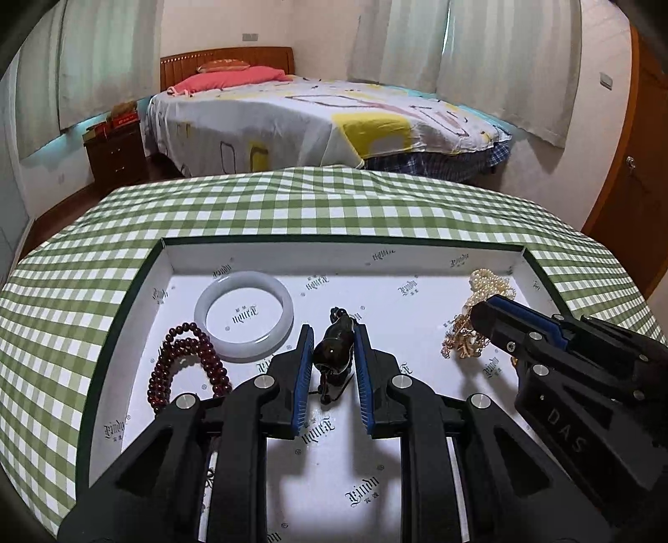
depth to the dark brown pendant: 11.0 cm
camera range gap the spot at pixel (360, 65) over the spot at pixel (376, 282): 133.2 cm
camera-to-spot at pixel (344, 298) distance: 18.5 cm
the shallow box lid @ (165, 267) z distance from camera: 17.3 cm
